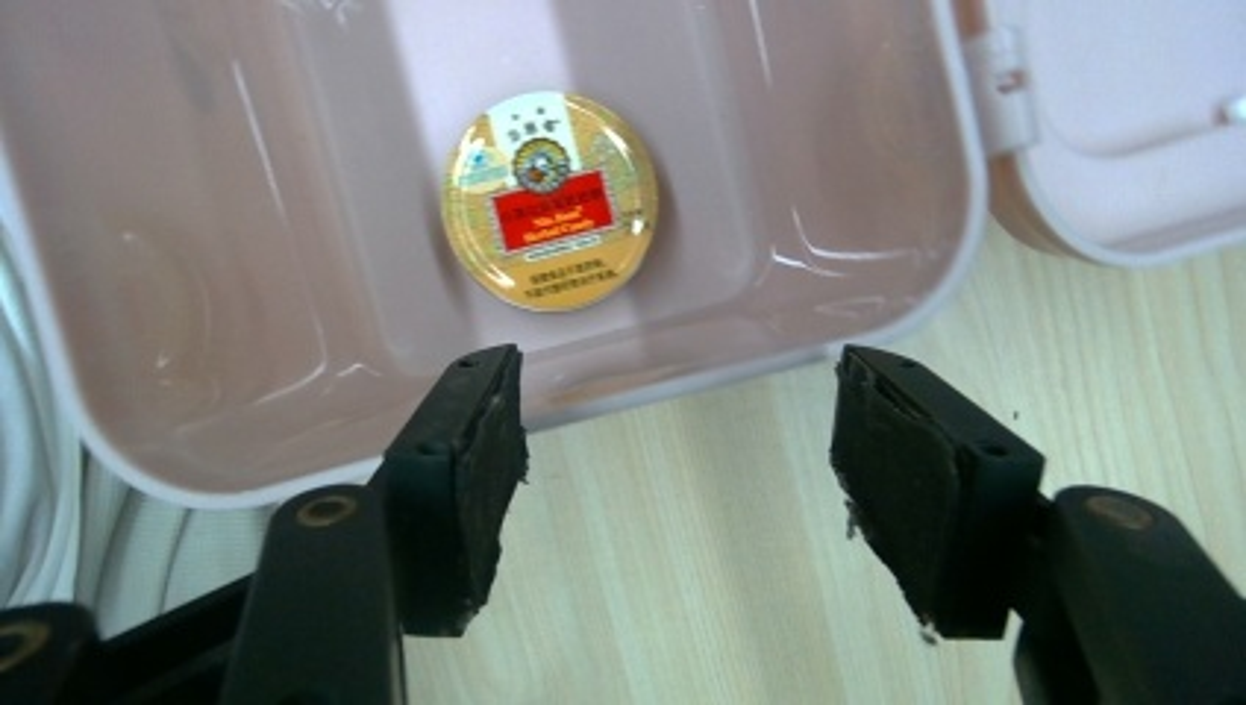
Suppose a sheet of paper hides the photo's left half. Would most of the lid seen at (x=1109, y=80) be hidden?

No

Which way does the lid travel if it's shoved outward, away from the photo's middle, right or left?

Right

